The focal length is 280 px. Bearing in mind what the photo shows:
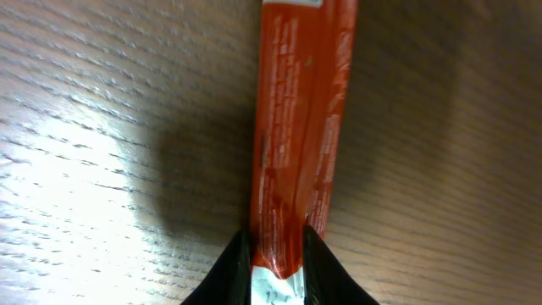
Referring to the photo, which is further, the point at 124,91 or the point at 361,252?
the point at 361,252

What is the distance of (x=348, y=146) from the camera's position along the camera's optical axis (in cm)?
9.8

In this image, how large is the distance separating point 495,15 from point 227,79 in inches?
3.91

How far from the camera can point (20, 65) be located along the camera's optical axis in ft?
0.220

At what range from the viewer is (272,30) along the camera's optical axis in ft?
0.246

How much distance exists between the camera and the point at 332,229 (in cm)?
10.8

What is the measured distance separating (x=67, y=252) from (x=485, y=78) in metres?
0.160

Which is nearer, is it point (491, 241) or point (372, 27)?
point (372, 27)

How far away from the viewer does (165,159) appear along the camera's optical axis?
8.3 centimetres

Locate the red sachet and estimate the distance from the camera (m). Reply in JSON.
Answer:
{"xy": [295, 127], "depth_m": 0.083}

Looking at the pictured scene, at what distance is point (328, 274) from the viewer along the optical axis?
6.3 centimetres

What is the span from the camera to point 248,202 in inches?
3.74

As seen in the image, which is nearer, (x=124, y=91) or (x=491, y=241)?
(x=124, y=91)

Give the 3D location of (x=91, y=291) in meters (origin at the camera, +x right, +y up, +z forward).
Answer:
(-0.059, -0.047, 0.090)

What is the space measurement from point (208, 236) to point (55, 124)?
5.6cm

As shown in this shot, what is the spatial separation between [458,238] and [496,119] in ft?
0.189

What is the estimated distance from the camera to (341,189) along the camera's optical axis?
10.3cm

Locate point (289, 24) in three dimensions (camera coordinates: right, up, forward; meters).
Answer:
(0.006, 0.035, 0.075)
